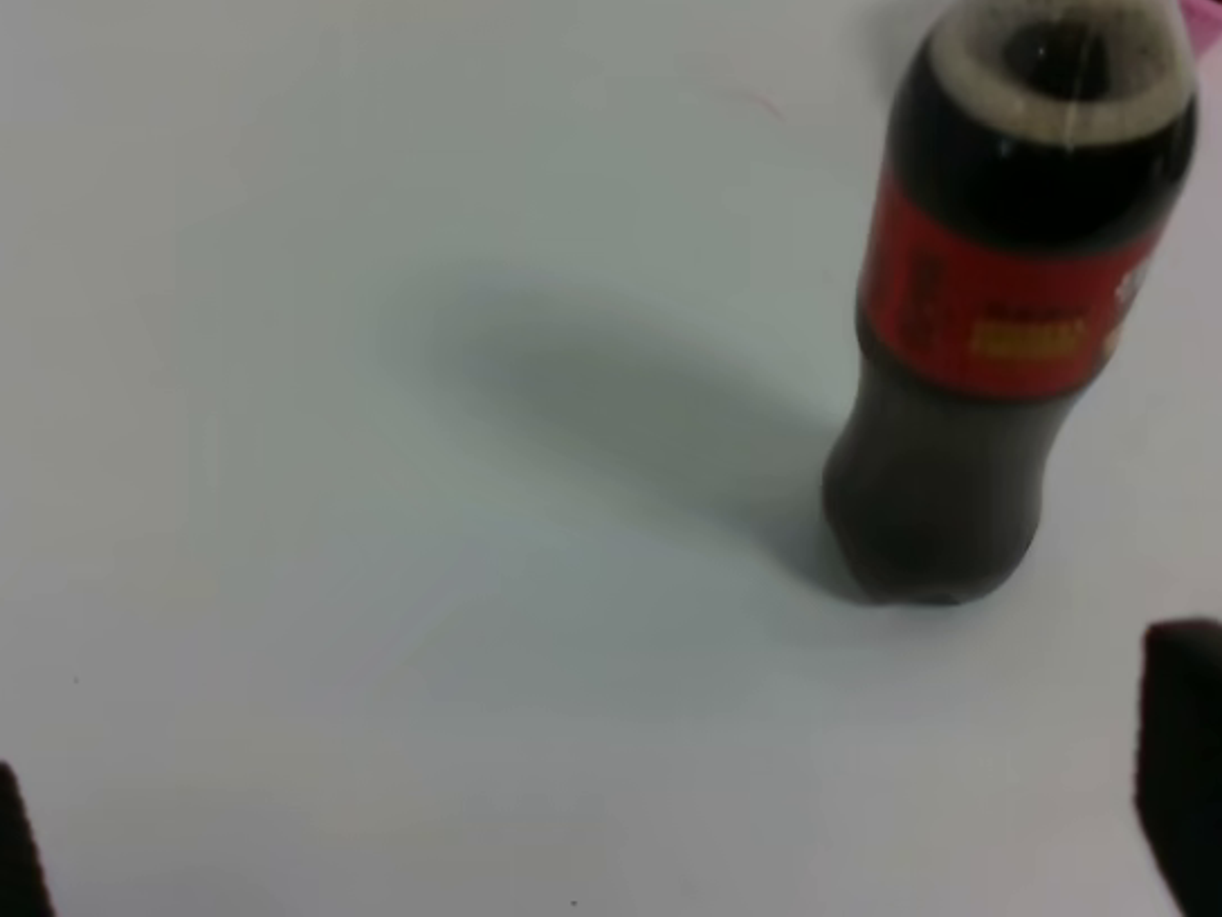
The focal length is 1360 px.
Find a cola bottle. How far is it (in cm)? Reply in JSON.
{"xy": [1043, 113], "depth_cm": 26.2}
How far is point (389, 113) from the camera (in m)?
0.537
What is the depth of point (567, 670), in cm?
37.7
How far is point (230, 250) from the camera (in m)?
0.486
